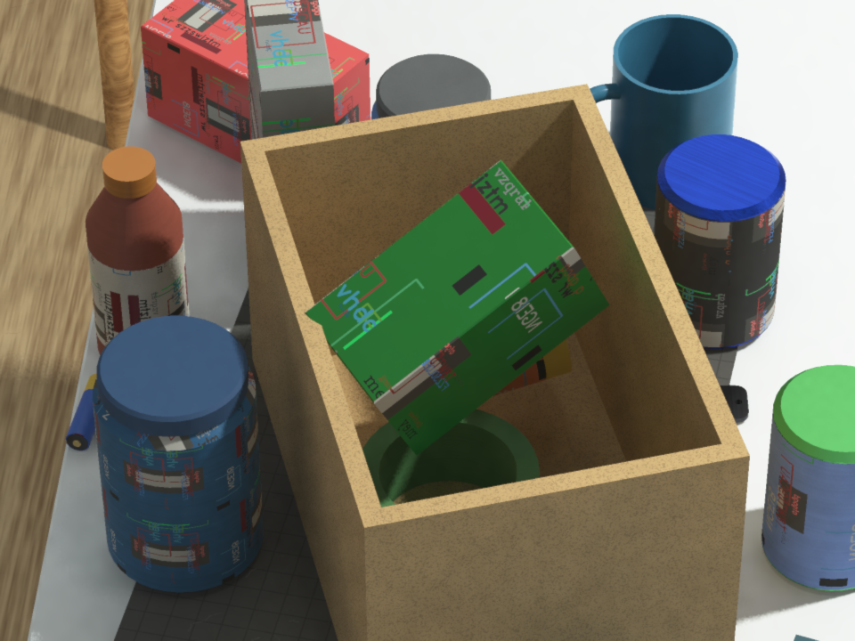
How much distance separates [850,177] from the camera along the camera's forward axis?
2.18 meters

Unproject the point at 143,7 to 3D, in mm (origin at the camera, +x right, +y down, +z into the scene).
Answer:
(-264, -292, 3269)

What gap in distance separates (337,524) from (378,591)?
2.78 inches

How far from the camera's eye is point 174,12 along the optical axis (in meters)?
2.18

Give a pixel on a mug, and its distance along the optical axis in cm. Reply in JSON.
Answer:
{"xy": [667, 92], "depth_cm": 209.1}

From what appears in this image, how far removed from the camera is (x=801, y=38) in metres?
2.28

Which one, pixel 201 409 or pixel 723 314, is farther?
pixel 723 314

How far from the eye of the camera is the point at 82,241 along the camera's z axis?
303.8cm

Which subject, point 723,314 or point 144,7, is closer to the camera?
point 723,314

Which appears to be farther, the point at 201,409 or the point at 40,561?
the point at 40,561

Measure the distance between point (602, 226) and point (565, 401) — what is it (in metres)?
0.13

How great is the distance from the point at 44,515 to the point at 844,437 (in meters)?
1.08

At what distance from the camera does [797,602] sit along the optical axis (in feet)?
6.33

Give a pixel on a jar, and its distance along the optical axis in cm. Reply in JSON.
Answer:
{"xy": [178, 453], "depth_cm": 184.8}

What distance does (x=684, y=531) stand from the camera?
179.8cm

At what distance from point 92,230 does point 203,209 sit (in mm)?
172

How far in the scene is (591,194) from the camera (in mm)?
1966

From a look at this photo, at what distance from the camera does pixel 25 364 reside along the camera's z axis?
9.611 ft

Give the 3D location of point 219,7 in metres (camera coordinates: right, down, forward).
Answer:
(-0.129, -0.195, 2.182)
